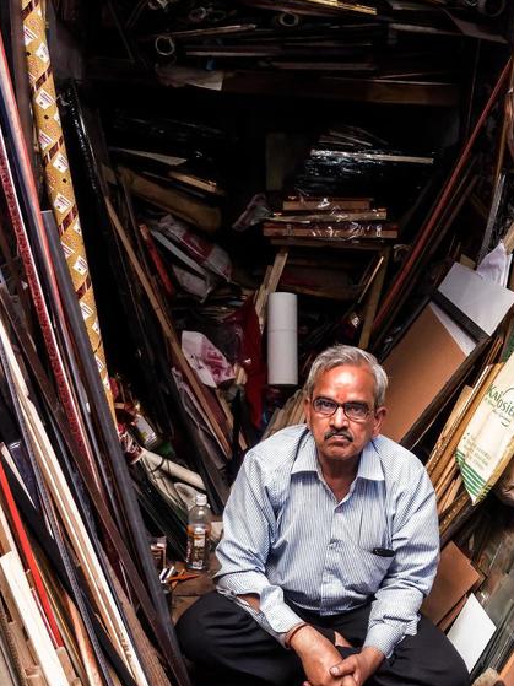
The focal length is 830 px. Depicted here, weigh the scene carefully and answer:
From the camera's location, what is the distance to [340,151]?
455cm

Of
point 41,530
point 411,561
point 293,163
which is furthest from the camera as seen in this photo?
point 293,163

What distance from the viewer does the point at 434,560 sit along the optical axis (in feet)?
9.01

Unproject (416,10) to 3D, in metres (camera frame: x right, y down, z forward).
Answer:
(0.77, -1.61, 3.88)

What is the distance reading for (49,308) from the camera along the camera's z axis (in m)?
2.43

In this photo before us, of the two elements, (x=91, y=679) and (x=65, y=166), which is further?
(x=65, y=166)

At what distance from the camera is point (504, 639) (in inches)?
109

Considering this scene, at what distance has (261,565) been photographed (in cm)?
278

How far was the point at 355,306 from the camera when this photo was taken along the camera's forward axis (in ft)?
15.0

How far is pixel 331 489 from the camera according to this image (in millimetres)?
2780

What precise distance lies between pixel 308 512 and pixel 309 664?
1.54ft

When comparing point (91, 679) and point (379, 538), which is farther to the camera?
point (379, 538)

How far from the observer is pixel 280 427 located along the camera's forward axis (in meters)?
4.35

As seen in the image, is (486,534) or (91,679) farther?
(486,534)

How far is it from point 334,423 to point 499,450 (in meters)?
0.68

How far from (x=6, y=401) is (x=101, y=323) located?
208 cm

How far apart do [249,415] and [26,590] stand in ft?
8.36

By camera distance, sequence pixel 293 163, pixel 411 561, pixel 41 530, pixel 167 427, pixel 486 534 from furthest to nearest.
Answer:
pixel 293 163, pixel 167 427, pixel 486 534, pixel 411 561, pixel 41 530

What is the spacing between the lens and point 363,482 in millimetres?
2782

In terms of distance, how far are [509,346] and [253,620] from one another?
1.44 metres

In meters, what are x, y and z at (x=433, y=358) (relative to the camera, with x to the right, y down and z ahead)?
(0.80, 0.07, 3.71)

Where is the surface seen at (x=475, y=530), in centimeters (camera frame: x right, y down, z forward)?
(88, 76, 333)

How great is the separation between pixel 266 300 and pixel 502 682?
251cm
